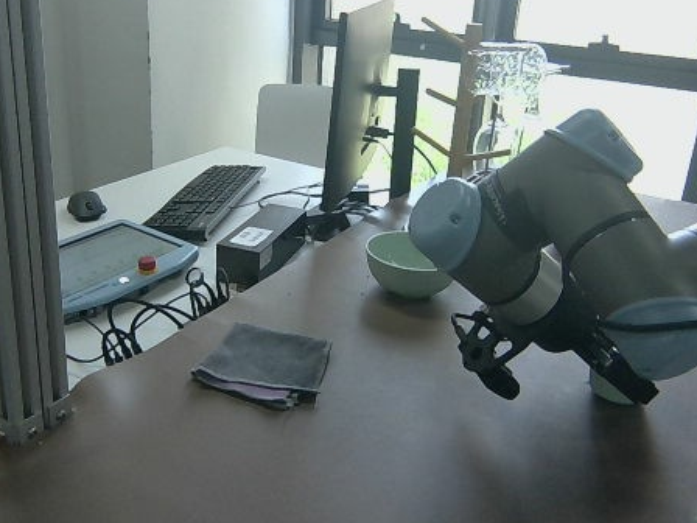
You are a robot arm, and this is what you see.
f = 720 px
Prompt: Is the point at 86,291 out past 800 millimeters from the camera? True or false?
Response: True.

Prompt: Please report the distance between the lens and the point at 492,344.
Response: Around 748 millimeters.

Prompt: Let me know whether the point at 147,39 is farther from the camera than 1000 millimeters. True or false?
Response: True.

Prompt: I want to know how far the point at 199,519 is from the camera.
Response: Around 591 millimeters.

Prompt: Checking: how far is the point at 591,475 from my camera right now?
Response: Around 685 millimeters.

